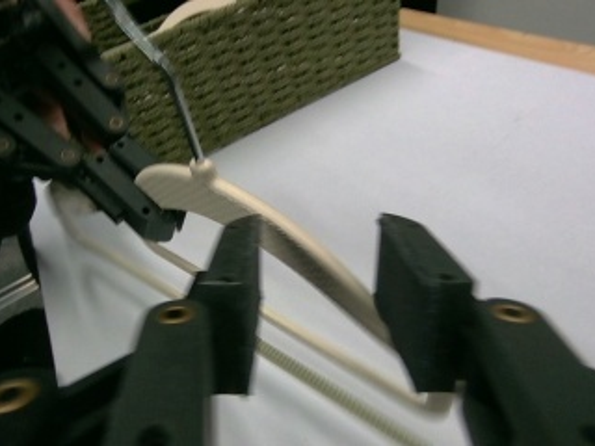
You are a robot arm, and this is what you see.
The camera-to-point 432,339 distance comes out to 3.0 inches.
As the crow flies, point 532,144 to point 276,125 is 9.0 inches.
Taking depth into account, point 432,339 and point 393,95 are 14.8 inches apart.
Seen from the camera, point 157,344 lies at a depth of 2.4 inches.
